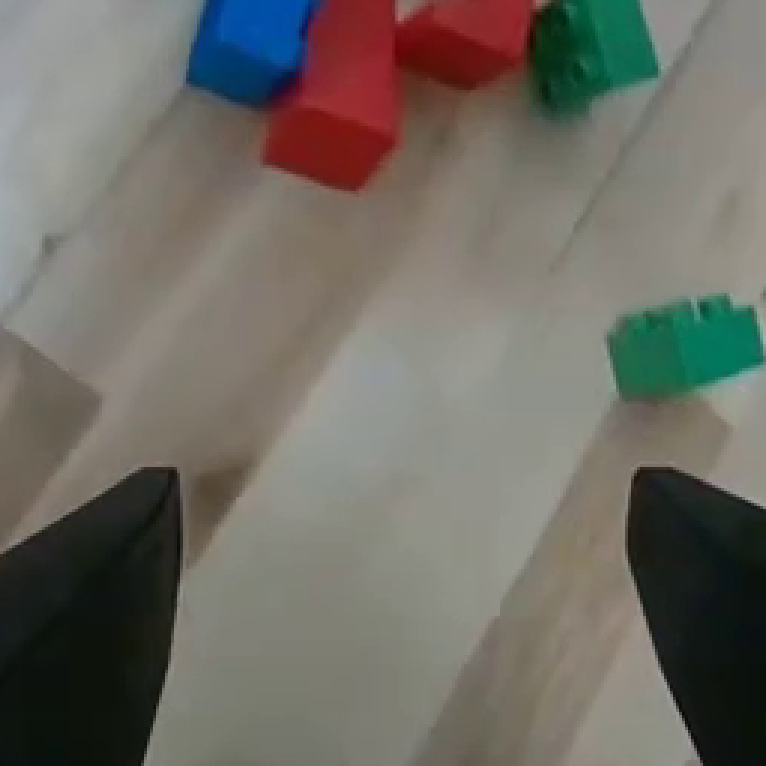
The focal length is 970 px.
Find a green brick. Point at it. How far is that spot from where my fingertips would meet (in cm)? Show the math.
Where the fingertips would meet: at (406, 519), depth ~ 11.0 cm
Green brick: at (590, 43), depth ~ 27.8 cm
Forward = object depth - fingertip depth = 27.8 - 11.0 = 16.8 cm
Right of the fingertips ~ 6.9 cm
Down from the fingertips ~ -10.7 cm
Total distance = sqrt(forward**2 + right**2 + down**2) = sqrt(16.8**2 + 6.9**2 + (-10.7)**2) = 21.1 cm
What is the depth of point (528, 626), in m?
0.292
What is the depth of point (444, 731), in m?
0.280
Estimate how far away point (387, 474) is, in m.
0.277
